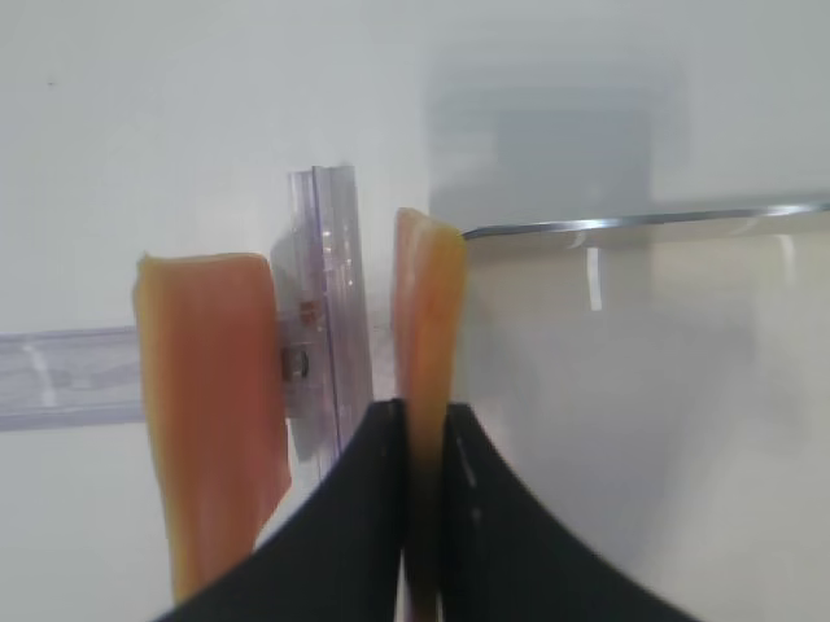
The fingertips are 10.3 cm off the table.
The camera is 21.7 cm above the table.
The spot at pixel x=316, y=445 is 0.0 cm above the table.
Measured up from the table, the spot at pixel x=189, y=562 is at 9.7 cm.
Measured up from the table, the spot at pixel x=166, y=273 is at 8.9 cm.
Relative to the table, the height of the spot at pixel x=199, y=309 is 7.8 cm.
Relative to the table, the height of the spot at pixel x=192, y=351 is 8.4 cm.
